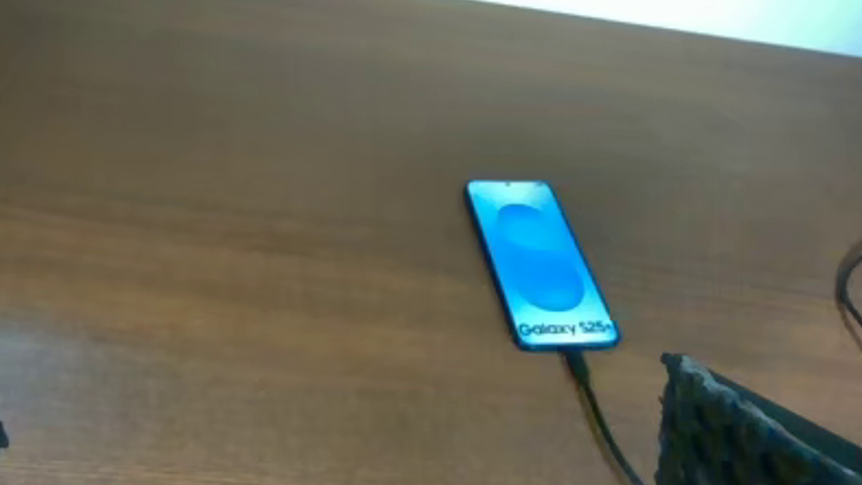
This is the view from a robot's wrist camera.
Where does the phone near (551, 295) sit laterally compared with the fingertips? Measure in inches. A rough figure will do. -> It's 6 in to the right.
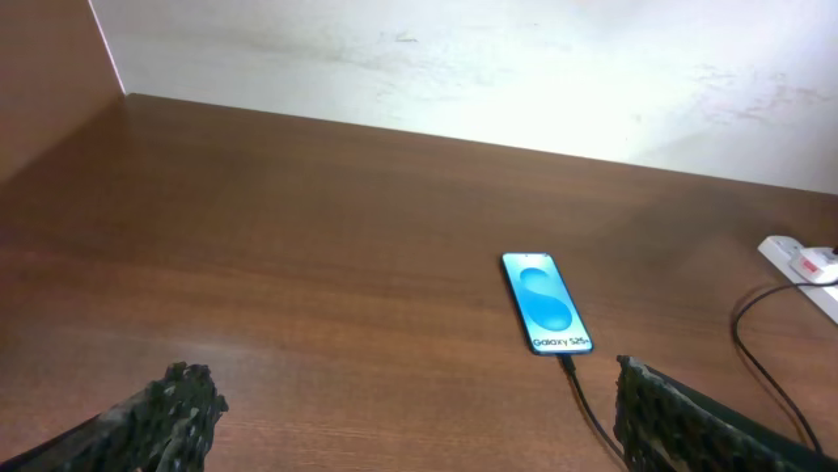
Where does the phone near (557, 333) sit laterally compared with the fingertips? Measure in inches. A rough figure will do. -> It's 6 in to the right.
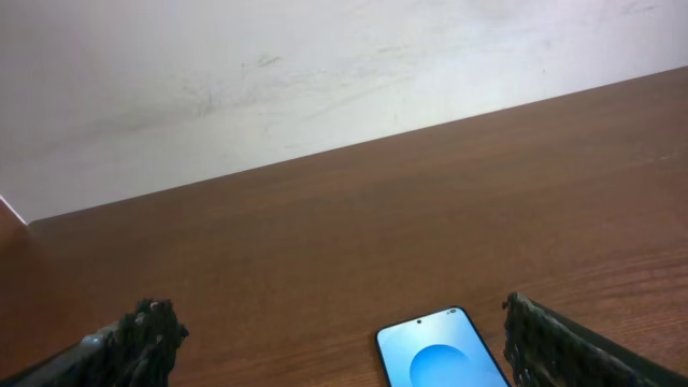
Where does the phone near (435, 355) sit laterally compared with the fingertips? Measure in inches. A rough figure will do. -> It's 3 in to the right.
